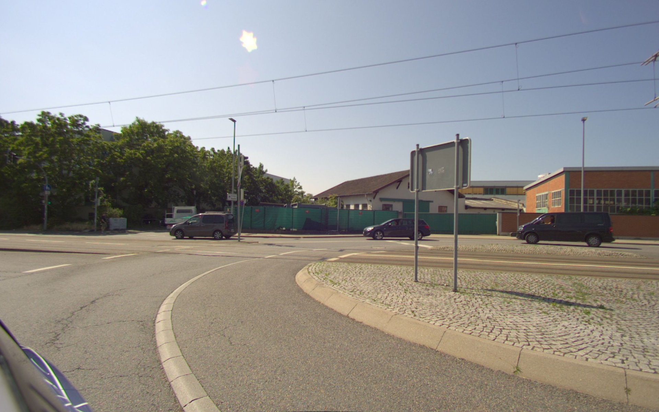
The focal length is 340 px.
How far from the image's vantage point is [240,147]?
1968 centimetres

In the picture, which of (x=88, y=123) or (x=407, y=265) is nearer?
(x=407, y=265)

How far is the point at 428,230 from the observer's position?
23199 mm

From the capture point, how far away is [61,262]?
38.3ft

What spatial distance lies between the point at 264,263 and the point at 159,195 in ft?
98.7

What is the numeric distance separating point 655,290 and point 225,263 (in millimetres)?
10828

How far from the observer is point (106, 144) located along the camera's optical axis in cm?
3485

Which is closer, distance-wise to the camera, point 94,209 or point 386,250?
point 386,250

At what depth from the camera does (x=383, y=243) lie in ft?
72.5

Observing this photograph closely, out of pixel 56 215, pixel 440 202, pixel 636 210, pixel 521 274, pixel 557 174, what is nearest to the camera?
pixel 521 274

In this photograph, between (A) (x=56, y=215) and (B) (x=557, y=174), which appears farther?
(A) (x=56, y=215)

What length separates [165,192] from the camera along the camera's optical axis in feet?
137

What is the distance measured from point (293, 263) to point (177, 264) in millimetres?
3781

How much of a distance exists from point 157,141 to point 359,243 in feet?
86.5

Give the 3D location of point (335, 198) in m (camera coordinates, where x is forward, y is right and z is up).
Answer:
(48.23, 1.50, 0.87)

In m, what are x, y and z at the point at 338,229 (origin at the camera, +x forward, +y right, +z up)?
(29.14, 1.22, -2.08)

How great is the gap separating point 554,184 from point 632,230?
7.24 metres

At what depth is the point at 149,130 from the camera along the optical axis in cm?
3826

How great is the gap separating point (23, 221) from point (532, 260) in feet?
139

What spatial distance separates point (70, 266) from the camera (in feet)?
35.4

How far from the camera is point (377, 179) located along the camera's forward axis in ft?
167

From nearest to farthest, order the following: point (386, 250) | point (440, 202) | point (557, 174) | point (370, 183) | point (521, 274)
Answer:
point (521, 274) < point (386, 250) < point (557, 174) < point (440, 202) < point (370, 183)

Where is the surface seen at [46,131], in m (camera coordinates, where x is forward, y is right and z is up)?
(31.41, -25.47, 6.57)
